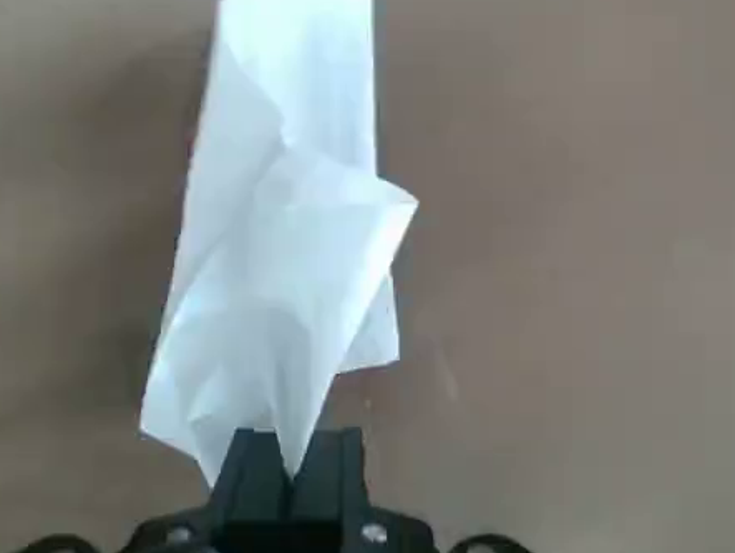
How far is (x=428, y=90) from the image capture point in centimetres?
19.2

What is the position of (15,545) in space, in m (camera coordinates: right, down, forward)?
(-0.121, 0.092, 0.216)

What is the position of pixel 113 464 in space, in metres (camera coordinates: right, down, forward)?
(-0.086, 0.063, 0.213)

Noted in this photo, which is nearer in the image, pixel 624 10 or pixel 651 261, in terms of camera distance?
pixel 624 10

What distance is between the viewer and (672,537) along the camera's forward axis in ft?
1.017

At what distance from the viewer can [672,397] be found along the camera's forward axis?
0.893ft

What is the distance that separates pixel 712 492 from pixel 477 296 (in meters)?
0.172

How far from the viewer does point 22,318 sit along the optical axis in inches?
7.30

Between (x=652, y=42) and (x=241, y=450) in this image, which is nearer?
(x=241, y=450)

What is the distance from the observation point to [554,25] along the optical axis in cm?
19.4

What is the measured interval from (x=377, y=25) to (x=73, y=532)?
0.641 ft

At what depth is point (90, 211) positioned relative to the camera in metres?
0.179

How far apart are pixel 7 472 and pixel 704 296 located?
0.850 ft

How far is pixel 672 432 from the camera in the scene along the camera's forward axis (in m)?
0.281

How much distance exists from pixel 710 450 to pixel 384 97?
8.77 inches

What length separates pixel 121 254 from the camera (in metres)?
0.186

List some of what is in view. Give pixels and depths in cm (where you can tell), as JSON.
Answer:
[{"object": "white tissue", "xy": [282, 238]}, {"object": "dark-brown table", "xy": [634, 188], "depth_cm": 22.6}]

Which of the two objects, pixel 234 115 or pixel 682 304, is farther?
pixel 682 304
